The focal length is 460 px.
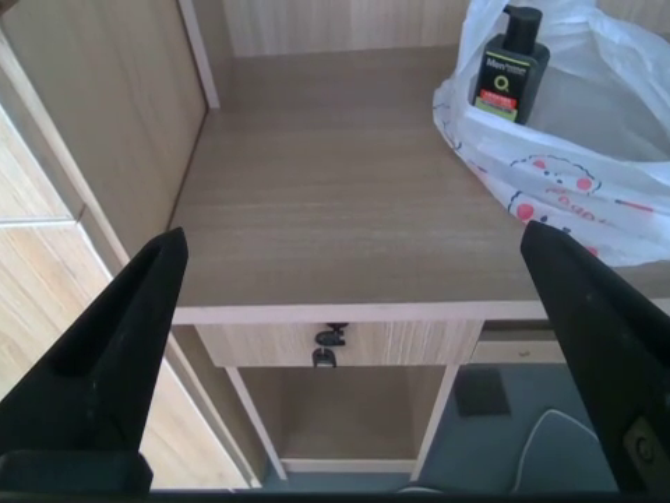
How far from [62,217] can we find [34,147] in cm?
6.0

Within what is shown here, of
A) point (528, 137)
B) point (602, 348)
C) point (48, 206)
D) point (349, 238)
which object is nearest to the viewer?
point (602, 348)

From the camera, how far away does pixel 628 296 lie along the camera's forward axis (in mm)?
98

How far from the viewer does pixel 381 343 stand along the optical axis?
1.576 ft

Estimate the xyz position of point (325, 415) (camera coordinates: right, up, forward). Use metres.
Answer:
(-0.018, -0.331, 0.908)

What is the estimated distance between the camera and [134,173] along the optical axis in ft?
1.325

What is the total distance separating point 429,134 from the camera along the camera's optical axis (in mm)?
557

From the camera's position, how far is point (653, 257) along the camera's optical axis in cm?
39.5

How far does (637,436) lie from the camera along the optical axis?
86mm

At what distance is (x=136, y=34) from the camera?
0.409m

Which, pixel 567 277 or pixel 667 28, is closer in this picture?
pixel 567 277

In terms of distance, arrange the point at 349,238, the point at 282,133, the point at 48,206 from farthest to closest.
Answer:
the point at 282,133 → the point at 349,238 → the point at 48,206

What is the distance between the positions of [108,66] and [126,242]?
144 millimetres

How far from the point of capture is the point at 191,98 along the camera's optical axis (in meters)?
0.555

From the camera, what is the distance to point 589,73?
1.783 feet

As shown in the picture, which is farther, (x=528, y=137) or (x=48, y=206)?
(x=528, y=137)

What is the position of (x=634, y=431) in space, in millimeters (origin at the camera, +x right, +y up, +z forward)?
(56, -34, 87)

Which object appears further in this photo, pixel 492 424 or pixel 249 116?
pixel 492 424

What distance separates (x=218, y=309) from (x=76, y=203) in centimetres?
14.9

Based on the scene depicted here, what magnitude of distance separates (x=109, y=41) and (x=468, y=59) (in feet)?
1.098

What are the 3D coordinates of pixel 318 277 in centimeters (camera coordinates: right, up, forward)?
(-1.5, -2.5, 42.8)

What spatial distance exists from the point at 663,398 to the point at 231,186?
18.63 inches

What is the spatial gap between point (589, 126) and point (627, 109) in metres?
0.038
